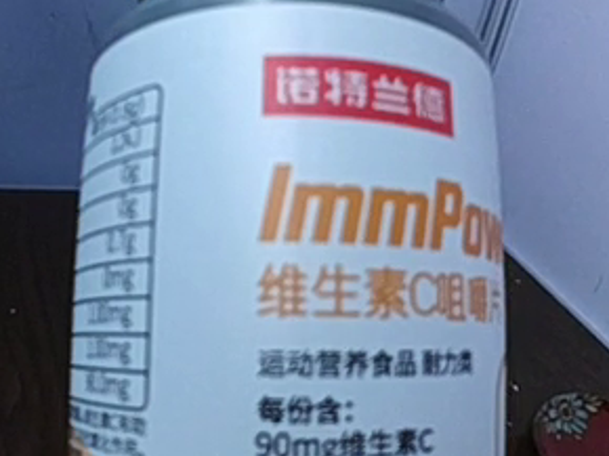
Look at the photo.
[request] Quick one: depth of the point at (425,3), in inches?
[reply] Roughly 2.9 in from the viewpoint.
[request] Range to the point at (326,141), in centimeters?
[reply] Close to 6.5 cm.
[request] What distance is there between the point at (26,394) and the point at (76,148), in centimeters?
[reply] That's roughly 37.3 cm.
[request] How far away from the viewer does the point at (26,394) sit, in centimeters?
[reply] Estimated at 47.5 cm.
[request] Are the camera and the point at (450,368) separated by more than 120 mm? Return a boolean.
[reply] false
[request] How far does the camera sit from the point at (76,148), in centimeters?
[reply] Roughly 77.7 cm.
